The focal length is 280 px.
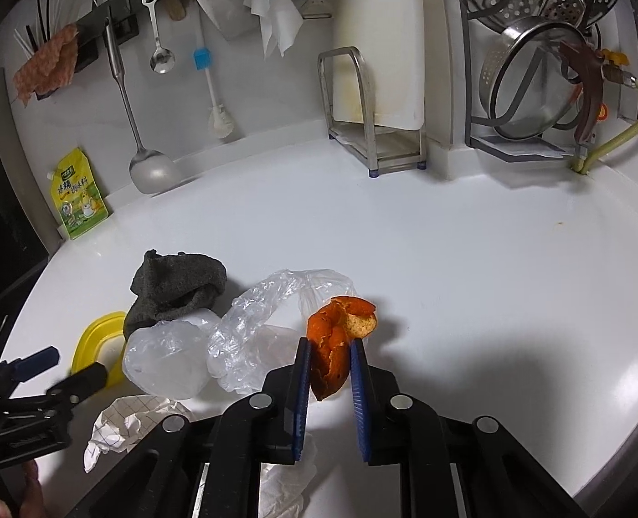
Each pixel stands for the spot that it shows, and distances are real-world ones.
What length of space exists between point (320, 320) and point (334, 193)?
232 mm

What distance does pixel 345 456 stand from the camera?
11.5 centimetres

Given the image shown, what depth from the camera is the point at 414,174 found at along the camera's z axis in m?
0.336

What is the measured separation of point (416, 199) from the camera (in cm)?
28.7

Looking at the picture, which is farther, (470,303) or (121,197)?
(121,197)

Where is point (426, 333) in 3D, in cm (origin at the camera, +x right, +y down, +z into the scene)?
(6.8, 4.6, 16.3)

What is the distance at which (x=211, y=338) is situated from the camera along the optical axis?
0.131 m

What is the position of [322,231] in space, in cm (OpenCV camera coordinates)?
(0.3, -2.6, 26.7)

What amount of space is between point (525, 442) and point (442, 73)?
13.85 inches

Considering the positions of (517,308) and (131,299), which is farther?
(131,299)

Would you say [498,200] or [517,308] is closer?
[517,308]

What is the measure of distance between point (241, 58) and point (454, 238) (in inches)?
17.80

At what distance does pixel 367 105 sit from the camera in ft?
0.928

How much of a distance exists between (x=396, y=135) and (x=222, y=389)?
356mm

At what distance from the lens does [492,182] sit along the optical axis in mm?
302

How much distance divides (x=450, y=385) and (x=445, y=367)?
0.040ft

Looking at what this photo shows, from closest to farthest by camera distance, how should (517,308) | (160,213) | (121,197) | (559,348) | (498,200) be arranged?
(559,348), (517,308), (498,200), (160,213), (121,197)

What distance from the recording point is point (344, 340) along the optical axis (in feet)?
0.381

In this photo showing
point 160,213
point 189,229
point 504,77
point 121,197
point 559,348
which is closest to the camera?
point 559,348

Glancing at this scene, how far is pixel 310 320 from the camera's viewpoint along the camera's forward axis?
12.2 centimetres

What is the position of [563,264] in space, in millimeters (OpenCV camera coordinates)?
(219, -1, 181)

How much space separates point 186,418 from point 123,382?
0.161 meters

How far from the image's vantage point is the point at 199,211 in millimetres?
364
